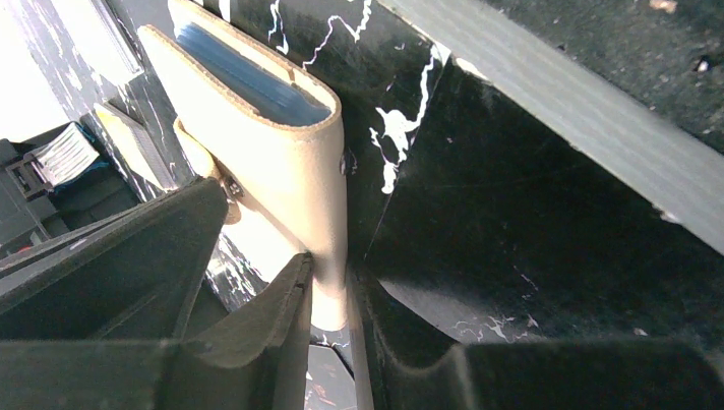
camera depth of the holder near (289, 168)	108mm.
lens-to-light blue card near (248, 78) distance	117mm.
depth of point (253, 177)	130mm.
distance from the light blue card near (248, 78) to point (92, 300)	75mm.
estimated 3D distance, point (583, 86) to the holder near (289, 168)	65mm.
point (560, 158) depth value	69mm.
closer one (point (330, 197), point (615, 200))	Point (615, 200).
